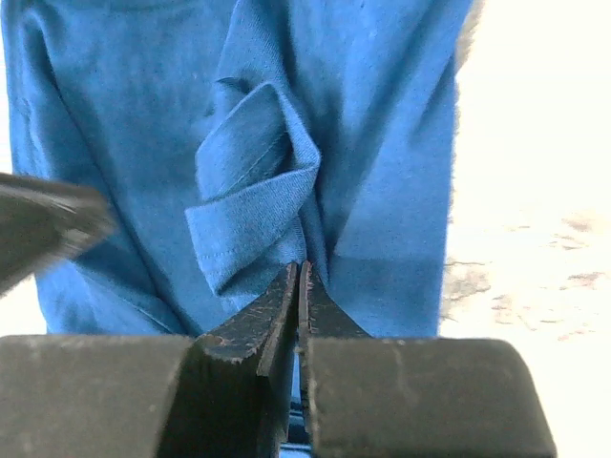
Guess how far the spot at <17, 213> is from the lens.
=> 13.5 cm
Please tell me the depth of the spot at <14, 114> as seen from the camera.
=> 22.2 cm
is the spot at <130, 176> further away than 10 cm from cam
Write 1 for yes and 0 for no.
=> 1
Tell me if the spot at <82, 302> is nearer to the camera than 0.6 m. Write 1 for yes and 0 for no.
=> 1
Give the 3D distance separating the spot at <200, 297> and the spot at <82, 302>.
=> 10.6 cm
